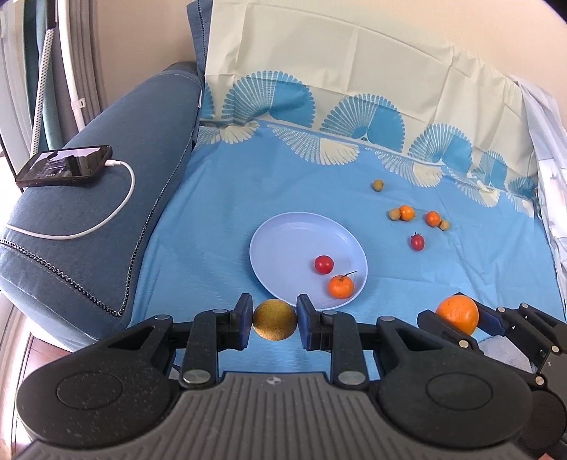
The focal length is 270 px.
Operator: What depth would a depth sensor at the camera report for the spot at 85,164, in inches?
Robot: approx. 10.7 inches
Operator: Find the distance between the phone at 66,165 and the camera. (Unit: inches)
Robot: approx. 10.4 inches
Operator: Which one is more distant from the lens: the dark blue sofa armrest at 117,198 or the pale blue plate at 284,240?
Robot: the pale blue plate
Operator: What's the distance to the blue cloth at 220,219 from the camera position, in inches?
Robot: approx. 18.5 inches
Operator: Tell me how far into the scene the red cherry tomato at 417,242 sits, measured from the camera. (Unit: inches)
Robot: approx. 19.4 inches
